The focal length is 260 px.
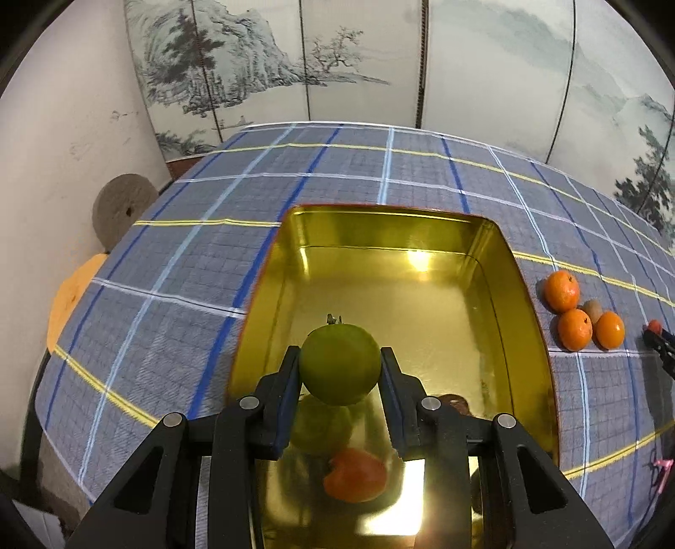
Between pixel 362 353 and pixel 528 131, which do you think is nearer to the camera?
pixel 362 353

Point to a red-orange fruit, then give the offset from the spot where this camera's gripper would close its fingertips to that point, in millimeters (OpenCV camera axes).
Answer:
[355, 475], offset (9, 58, -28)

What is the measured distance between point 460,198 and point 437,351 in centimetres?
21.1

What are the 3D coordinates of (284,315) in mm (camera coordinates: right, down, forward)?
(-40, 22, 192)

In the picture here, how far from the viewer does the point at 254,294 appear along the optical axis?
14.5 cm

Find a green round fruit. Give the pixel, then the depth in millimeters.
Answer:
[340,363], 97 millimeters

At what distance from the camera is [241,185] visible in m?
0.322

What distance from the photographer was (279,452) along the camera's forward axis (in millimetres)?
64

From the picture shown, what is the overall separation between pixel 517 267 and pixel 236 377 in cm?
19.2

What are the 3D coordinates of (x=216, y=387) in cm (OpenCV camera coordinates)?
(-8.7, 7.2, 16.0)

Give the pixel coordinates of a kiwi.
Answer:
(593, 311)

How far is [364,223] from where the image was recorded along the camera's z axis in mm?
208

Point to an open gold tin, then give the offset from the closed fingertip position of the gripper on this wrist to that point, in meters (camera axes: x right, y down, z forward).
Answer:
(523, 296), offset (0.127, -0.028, 0.013)

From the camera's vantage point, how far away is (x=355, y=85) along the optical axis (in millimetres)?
718

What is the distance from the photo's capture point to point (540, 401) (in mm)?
108

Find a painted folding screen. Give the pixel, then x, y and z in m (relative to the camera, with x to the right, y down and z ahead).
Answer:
(359, 63), at (0.073, -0.759, 0.644)

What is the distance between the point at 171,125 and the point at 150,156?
0.876 feet

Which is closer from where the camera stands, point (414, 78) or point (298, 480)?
point (298, 480)

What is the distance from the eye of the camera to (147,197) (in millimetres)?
1142

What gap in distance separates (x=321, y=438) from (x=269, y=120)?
1220mm

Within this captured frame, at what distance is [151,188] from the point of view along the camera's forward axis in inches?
45.31

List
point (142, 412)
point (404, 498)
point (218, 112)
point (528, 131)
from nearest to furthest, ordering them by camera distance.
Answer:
point (404, 498)
point (142, 412)
point (528, 131)
point (218, 112)

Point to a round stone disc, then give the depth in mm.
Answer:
[120,209], 987 mm
